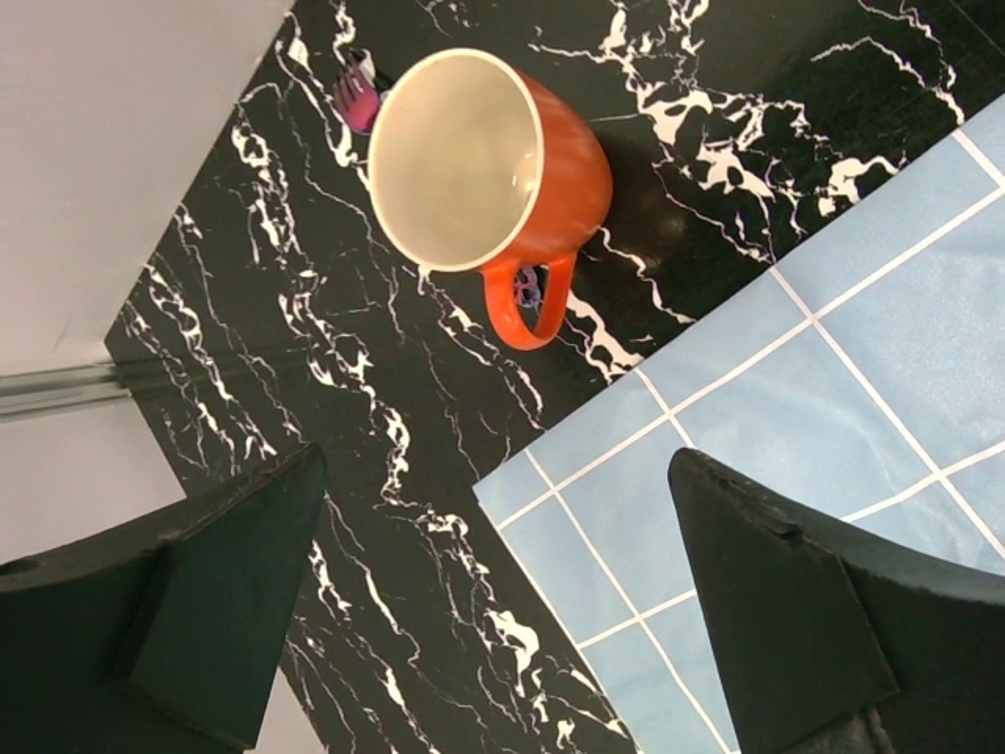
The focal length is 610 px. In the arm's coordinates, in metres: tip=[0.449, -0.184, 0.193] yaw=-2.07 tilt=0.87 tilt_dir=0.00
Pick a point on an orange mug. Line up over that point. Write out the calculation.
Orange mug: at (490, 176)
Going straight down, the gripper lands at: (677, 382)
Gap right in the picture ≈ -0.094 m
Gap up in the picture ≈ 0.102 m
Picture right, in the arm's axes = (cos(yaw), sin(yaw)) = (cos(-2.07), sin(-2.07)) = (-0.479, -0.878)
Picture up, in the arm's axes = (-sin(yaw), cos(yaw)) = (0.878, -0.479)
Move = gap right × picture right + gap up × picture up = -0.094 × (-0.479, -0.878) + 0.102 × (0.878, -0.479) = (0.135, 0.034) m
Target = tip + move = (0.449, -0.184) + (0.135, 0.034) = (0.584, -0.150) m
Distance to move = √(0.135² + 0.034²) = 0.139 m
Lined up to begin with (within 0.02 m)? 0.139 ≥ 0.02, so no
